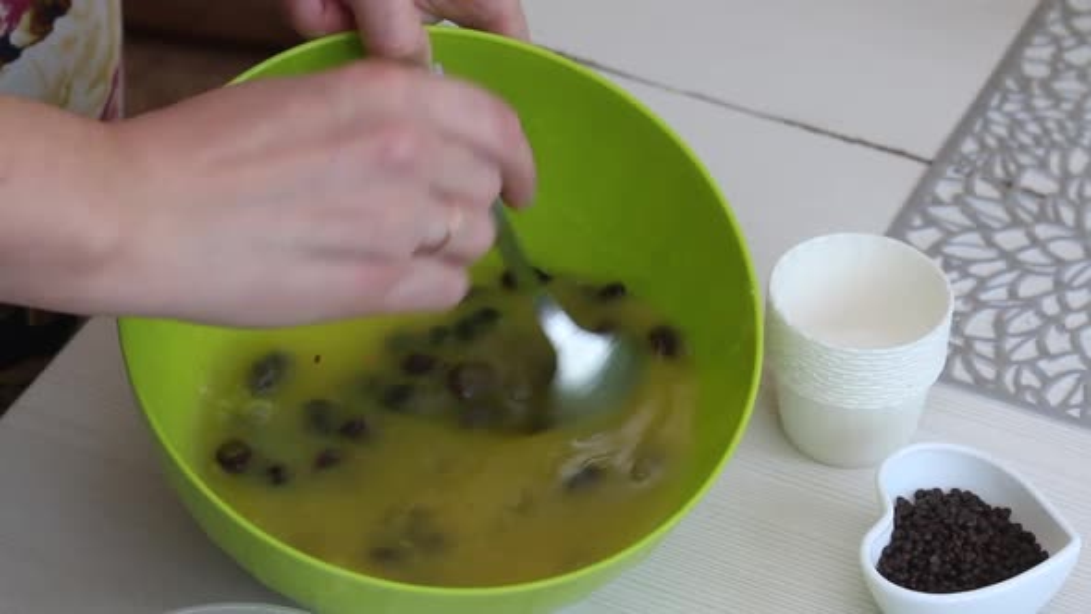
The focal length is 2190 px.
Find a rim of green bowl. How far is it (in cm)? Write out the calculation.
Location: (579, 570)
Edges: (341, 576), (668, 126)
Apparent size = sqrt((668 - 341)^2 + (576 - 126)^2) = 556 px
Actual size ≈ 18.8 cm
Distance from the camera = focal length * actual size / apparent size = 2190 * 18.8 / 556 = 74.1 cm
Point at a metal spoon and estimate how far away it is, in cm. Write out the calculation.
Location: (572, 343)
Edges: (492, 206), (616, 407)
Apparent size = sqrt((616 - 492)^2 + (407 - 206)^2) = 236 px
Actual size ≈ 9.5 cm
Distance from the camera = focal length * actual size / apparent size = 2190 * 9.5 / 236 = 88.2 cm
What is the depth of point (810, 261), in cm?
89.6
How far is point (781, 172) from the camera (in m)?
1.007
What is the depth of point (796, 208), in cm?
98.8
